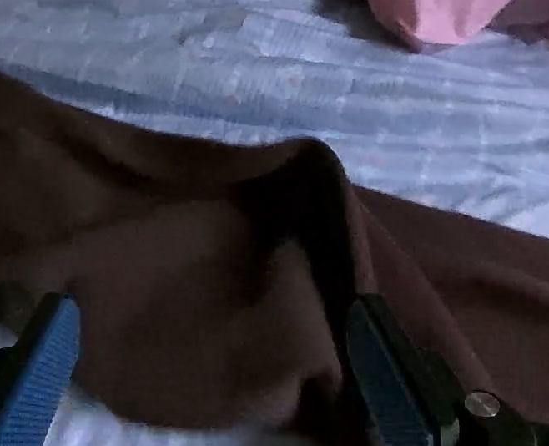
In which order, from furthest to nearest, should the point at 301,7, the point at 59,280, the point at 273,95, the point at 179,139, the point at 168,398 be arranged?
the point at 301,7 > the point at 273,95 > the point at 179,139 > the point at 59,280 > the point at 168,398

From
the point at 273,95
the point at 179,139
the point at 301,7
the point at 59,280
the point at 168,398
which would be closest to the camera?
the point at 168,398

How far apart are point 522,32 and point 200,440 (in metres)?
0.68

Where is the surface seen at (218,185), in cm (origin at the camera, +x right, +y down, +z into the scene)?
(-4.1, -2.7, 37.7)

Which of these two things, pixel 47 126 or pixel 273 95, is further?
pixel 273 95

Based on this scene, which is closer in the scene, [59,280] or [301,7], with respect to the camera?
[59,280]

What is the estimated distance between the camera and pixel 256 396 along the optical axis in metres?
0.28

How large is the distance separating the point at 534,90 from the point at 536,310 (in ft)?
0.94

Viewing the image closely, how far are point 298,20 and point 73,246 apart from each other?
1.153ft

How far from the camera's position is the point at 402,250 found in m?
0.39

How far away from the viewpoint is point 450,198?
0.45 metres

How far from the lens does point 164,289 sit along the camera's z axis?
13.52 inches

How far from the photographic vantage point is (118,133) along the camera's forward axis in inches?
16.15

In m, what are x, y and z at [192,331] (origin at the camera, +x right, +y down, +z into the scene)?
(-0.050, 0.069, 0.316)

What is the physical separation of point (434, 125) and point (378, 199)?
0.391 feet

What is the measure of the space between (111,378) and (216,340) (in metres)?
0.07

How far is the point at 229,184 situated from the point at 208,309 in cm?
9.8

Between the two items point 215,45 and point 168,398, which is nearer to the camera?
point 168,398

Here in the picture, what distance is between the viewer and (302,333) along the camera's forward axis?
0.29 metres

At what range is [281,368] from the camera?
0.920 ft

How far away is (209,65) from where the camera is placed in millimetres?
479

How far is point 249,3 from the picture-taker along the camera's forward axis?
0.55 metres

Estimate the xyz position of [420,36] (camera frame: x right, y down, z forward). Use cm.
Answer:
(16.2, -19.5, 51.2)
